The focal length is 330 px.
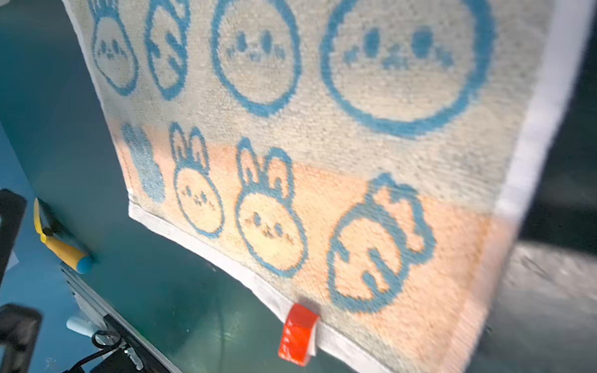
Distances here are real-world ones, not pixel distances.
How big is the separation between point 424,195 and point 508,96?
0.037 meters

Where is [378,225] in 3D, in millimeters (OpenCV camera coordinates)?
(31, 15, 136)

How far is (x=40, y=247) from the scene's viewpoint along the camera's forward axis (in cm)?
61.7

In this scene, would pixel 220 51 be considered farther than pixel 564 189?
Yes

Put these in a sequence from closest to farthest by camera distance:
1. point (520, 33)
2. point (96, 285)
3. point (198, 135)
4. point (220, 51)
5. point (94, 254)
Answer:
point (520, 33) → point (220, 51) → point (198, 135) → point (94, 254) → point (96, 285)

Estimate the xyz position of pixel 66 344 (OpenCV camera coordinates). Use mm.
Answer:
(-533, 340, 691)

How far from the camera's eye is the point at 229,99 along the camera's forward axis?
16.1cm

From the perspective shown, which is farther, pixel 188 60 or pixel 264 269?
pixel 264 269

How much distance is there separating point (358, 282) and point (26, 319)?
136 millimetres

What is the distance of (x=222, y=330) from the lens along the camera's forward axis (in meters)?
0.265

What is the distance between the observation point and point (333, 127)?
0.133 metres

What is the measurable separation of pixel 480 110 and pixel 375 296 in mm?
82

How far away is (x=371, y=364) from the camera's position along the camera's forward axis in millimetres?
166

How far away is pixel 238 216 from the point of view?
0.188m

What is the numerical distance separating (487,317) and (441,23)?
9.4 centimetres

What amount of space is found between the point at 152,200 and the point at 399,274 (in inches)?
7.67

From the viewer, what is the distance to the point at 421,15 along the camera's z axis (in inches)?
4.00

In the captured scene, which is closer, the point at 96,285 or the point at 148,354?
the point at 148,354

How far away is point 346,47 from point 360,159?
1.46 inches

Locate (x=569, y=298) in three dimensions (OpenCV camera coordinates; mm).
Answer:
(81, 32, 107)

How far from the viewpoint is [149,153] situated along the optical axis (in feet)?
0.756

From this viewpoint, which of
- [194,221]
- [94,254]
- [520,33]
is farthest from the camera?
[94,254]

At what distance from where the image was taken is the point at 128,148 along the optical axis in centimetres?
24.6
